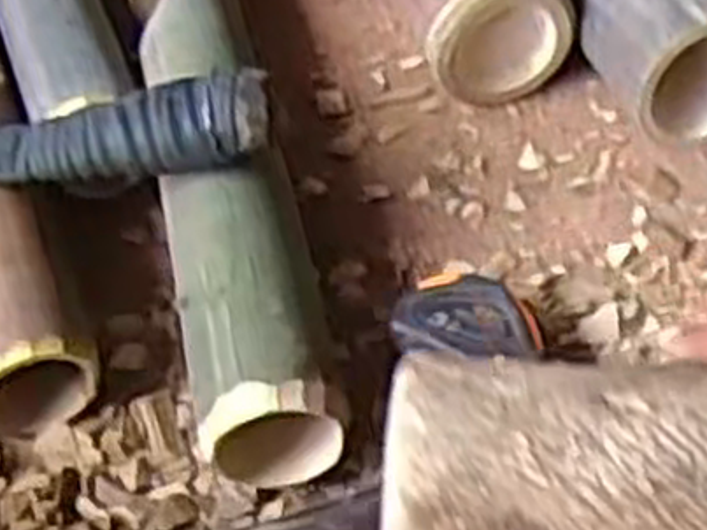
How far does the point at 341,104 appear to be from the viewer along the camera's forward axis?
73.6 cm

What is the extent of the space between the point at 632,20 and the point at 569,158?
7.6 centimetres

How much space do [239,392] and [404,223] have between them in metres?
0.17

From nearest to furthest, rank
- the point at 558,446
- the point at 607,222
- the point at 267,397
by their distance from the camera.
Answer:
the point at 558,446 < the point at 267,397 < the point at 607,222

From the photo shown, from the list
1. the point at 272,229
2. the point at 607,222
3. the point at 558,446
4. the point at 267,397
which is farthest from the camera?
the point at 607,222

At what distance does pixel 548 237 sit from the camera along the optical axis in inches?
26.12

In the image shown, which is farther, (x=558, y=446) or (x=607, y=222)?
(x=607, y=222)

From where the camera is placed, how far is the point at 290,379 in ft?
1.75

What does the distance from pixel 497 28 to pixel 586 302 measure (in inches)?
6.02

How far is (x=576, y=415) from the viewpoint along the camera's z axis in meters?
0.31

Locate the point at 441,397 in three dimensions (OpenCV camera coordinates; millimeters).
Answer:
(21, 31, 317)

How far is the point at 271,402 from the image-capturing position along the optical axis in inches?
20.79

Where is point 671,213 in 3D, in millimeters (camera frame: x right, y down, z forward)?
(157, -26, 670)

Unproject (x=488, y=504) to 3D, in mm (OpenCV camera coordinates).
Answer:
(31, 54, 305)

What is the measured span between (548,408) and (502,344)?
278mm

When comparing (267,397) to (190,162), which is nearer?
(267,397)

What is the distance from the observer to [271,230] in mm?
592

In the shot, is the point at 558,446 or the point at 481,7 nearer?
the point at 558,446

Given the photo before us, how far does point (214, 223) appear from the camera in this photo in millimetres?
590

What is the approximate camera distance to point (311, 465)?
22.08 inches

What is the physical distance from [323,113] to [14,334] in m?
0.24

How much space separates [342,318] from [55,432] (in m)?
0.14

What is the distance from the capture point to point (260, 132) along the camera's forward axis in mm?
597
